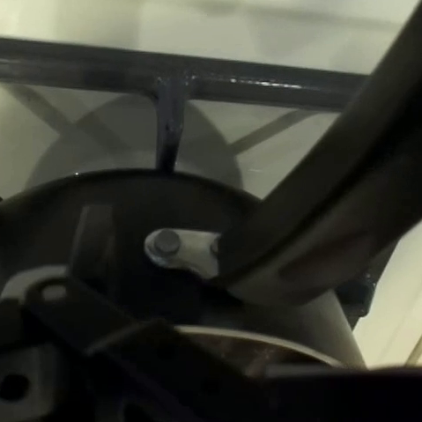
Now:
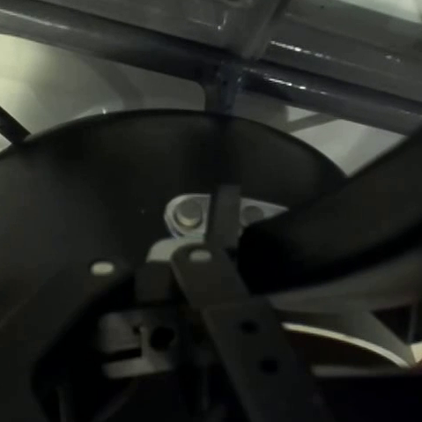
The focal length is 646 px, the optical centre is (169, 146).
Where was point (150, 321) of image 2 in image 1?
on the gripper
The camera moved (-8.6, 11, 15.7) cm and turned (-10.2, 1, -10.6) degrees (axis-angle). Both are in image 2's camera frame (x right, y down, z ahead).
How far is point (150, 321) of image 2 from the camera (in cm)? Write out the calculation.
Match in image 1: it moves with the camera, so can't triangulate
Depth: about 11.3 cm
